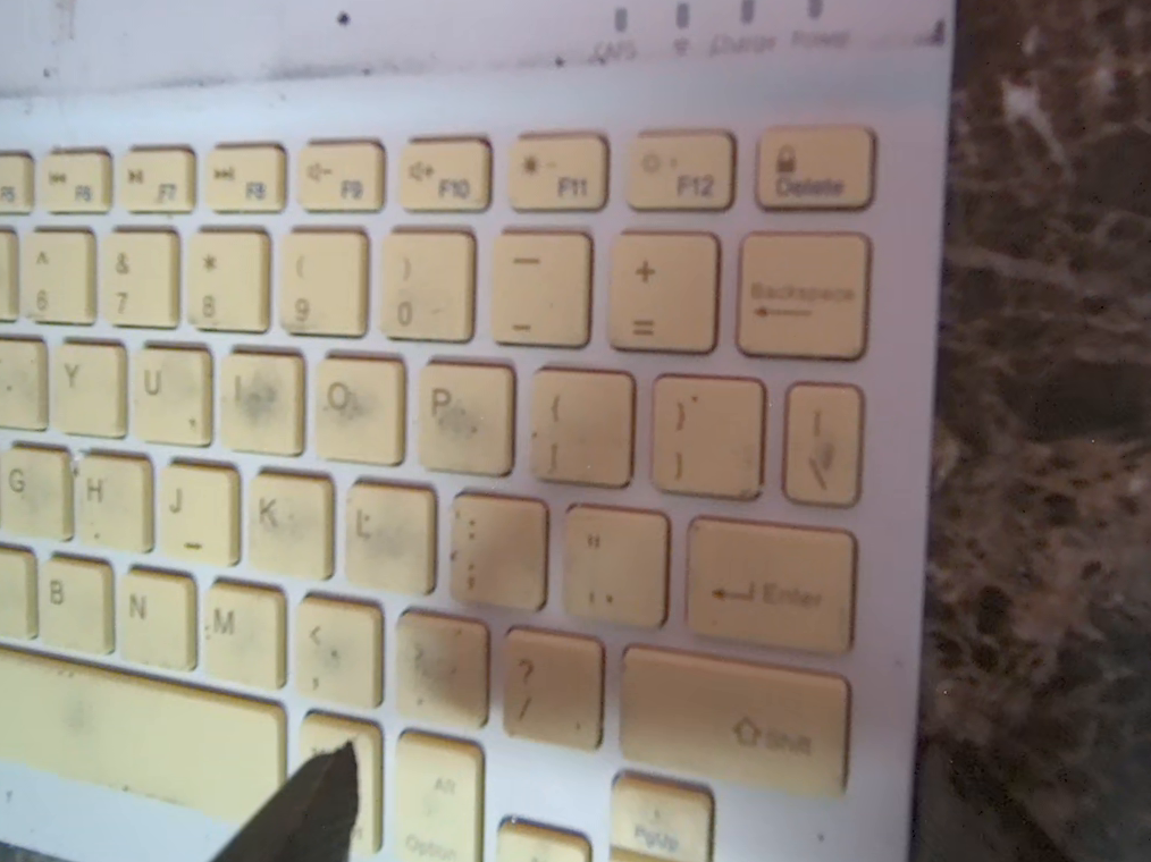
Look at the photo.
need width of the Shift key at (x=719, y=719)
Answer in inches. Maybe 0.6in.
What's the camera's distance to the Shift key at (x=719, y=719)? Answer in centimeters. 9.8cm.
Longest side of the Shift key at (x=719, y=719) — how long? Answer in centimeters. 2.9cm end to end.
